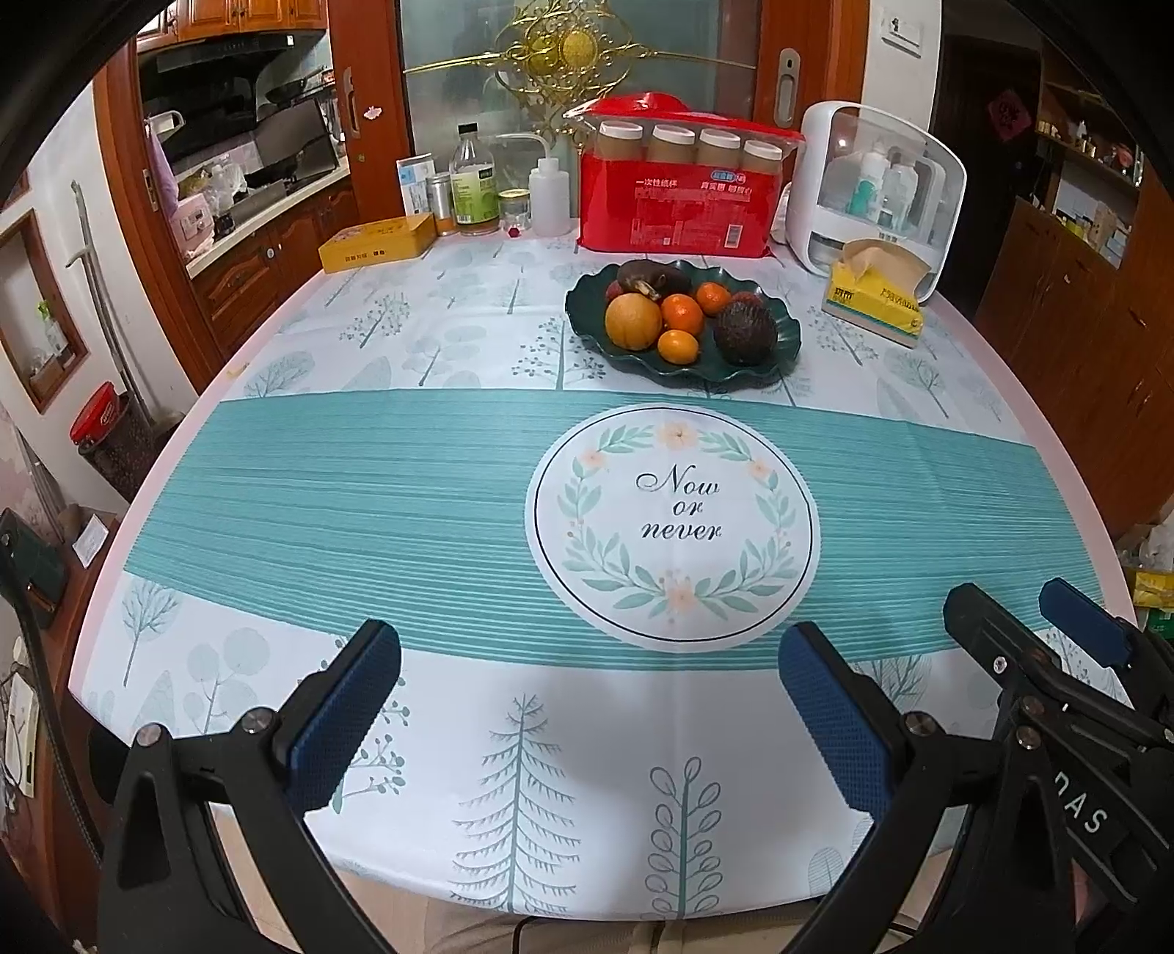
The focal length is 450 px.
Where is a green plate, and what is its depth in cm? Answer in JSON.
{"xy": [585, 299], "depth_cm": 44.3}
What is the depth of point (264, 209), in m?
1.105
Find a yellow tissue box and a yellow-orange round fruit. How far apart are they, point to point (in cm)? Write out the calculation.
Yellow tissue box: pixel (389, 240), depth ~ 56.4 cm
Yellow-orange round fruit: pixel (633, 323), depth ~ 37.4 cm
Gap in the image plane ~ 41.9 cm
Depth gap = 56.4 - 37.4 = 19.0 cm
Distance = sqrt(gap in the image plane**2 + depth gap**2) = sqrt(41.9**2 + 19.0**2) = 46.0 cm
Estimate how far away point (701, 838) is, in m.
0.172
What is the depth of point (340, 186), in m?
1.464
